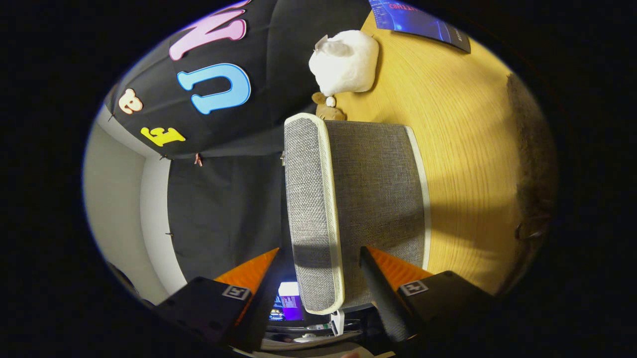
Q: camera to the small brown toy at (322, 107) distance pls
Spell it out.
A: Fifty-four centimetres
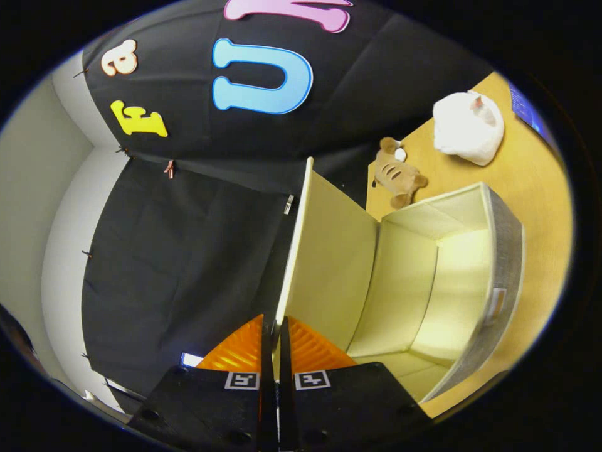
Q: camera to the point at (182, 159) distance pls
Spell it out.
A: Ninety-nine centimetres
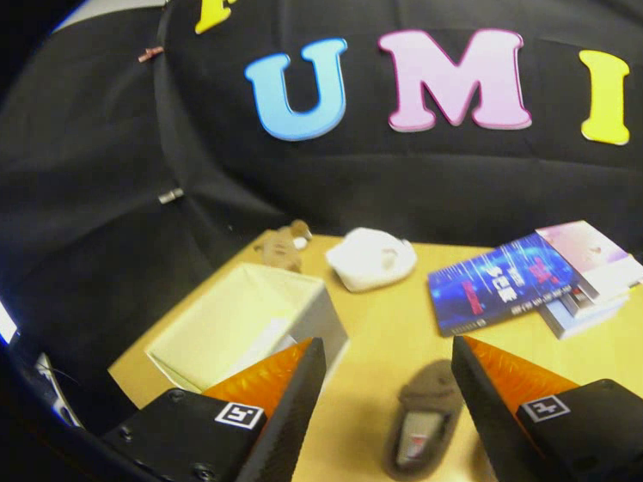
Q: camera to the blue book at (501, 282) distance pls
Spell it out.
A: Forty-two centimetres
